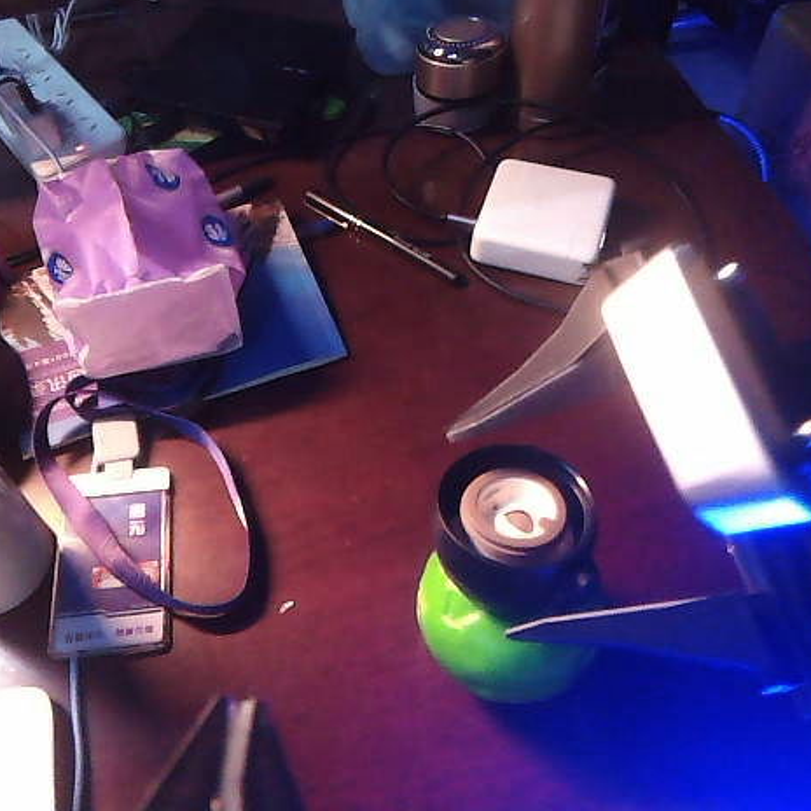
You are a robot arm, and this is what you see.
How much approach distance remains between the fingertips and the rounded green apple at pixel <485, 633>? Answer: 17.5cm
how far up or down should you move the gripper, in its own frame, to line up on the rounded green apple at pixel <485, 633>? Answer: 16.7cm down
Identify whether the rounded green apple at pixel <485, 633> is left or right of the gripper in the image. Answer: right
